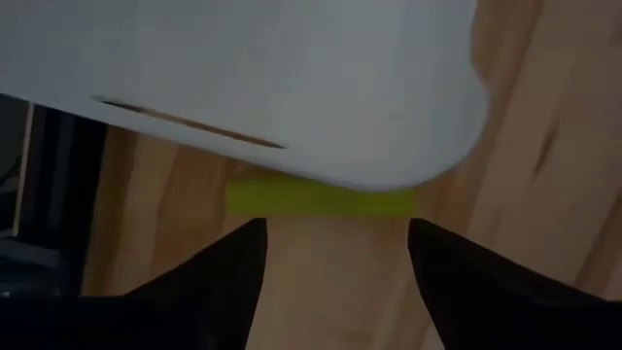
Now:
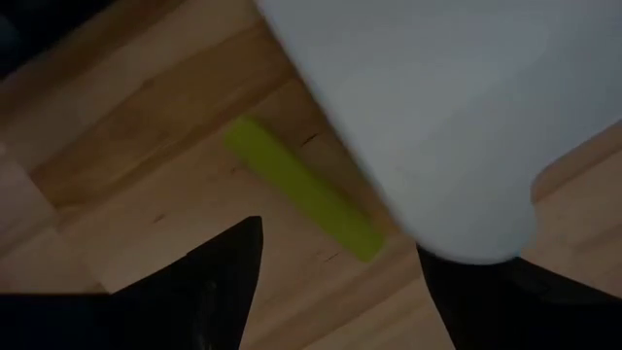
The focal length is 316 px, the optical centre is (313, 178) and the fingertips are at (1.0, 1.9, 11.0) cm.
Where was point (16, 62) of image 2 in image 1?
[78, 268]
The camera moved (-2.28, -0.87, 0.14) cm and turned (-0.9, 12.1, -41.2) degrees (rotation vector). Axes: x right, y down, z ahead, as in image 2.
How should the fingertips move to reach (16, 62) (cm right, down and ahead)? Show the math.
In image 1: (78, 268)
Lens distortion: small
Corrected for the turn = (78, 268) rotated by (0.9, -12.1, 41.2) degrees = (-43, 40)
Shift in x = -43 - 16 = -59 px
Pixels from centre = -43 - 313 = -356 px
Depth = (focal length × move right - pixels from centre × move ahead) / shift = (316 × (-2.28) - (-356) × 0.14) / (-59) = (-720.48 - (-49.84)) / (-59) = -670.64 / (-59) = 11.4 cm
Right of the camera ≈ -10.9 cm
Down from the camera ≈ -4.2 cm
From the fingertips = (right, down, depth) - fingertips = (-10.9, -4.2, 11.4) - (1.0, 1.9, 11.0) = (-11.9, -6.1, 0.4) cm
If I closed now, would that point be between the fingertips? no
